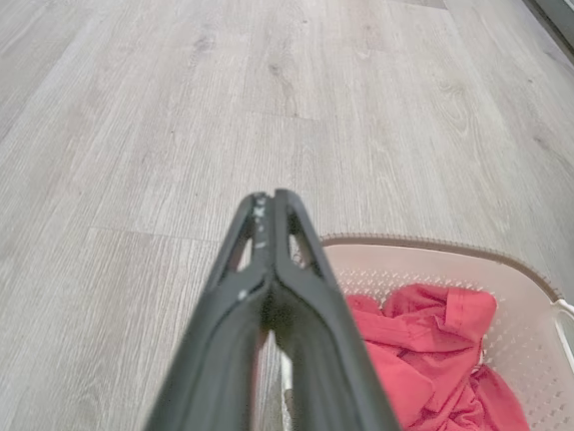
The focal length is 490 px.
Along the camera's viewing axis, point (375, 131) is 0.92 metres out.
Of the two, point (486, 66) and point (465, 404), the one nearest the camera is point (465, 404).
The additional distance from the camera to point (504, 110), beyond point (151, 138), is 0.21 metres.
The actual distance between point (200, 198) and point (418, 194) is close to 0.36 metres.
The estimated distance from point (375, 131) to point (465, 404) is 0.52 metres.
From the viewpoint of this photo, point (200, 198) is 0.75 metres away.
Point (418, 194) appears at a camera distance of 0.82 metres.
